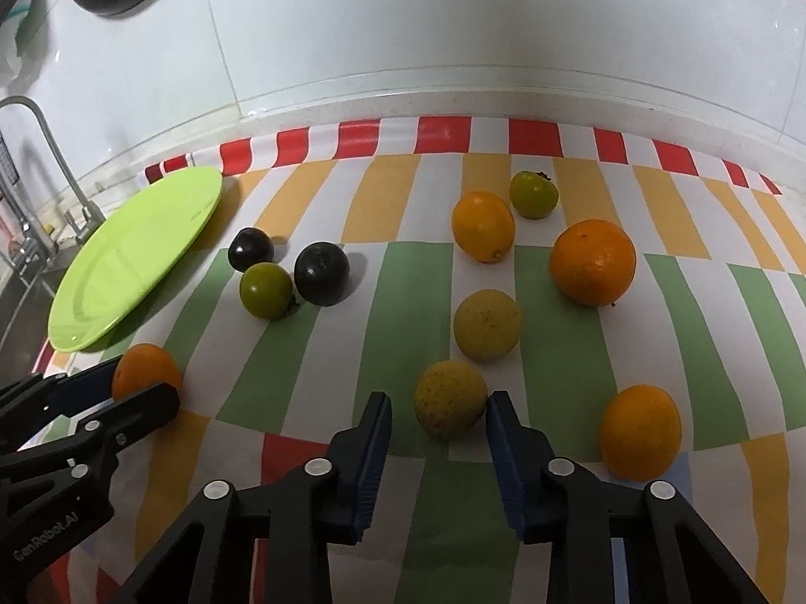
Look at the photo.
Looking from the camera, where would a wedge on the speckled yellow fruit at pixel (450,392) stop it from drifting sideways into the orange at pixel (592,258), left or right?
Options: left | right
right
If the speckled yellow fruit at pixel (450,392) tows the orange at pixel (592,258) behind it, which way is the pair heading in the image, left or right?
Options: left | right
left
